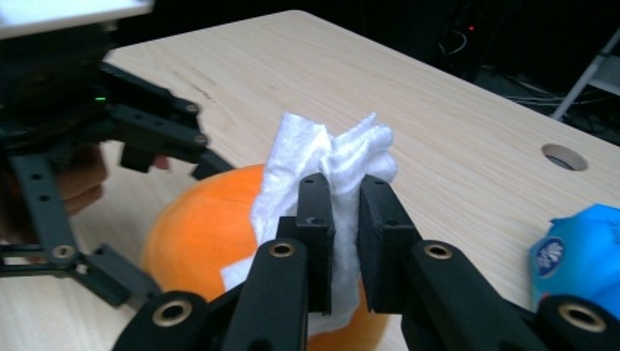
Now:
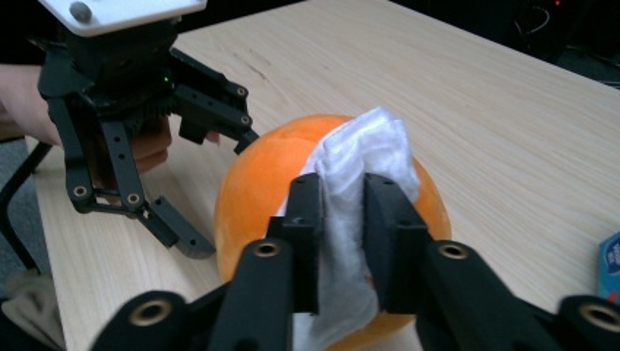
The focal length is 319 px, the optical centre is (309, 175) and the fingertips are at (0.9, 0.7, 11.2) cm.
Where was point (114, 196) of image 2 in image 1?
[36, 252]
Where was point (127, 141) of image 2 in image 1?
[52, 177]
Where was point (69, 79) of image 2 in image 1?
out of view
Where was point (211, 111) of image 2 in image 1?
[159, 132]
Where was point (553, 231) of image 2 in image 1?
[492, 240]
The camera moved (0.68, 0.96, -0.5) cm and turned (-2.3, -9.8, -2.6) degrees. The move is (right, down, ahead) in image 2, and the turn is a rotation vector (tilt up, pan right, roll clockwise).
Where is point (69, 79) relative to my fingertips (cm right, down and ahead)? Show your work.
In image 1: out of view, so can't triangulate
Depth by eye ≈ 16.4 cm
Right of the camera ≈ -12.5 cm
Down from the camera ≈ -5.0 cm
From the fingertips = (right, down, depth) − fingertips = (-12.5, -5.0, 16.4) − (0.9, 0.7, 11.2) = (-13.4, -5.7, 5.2) cm
Between the fingers? no
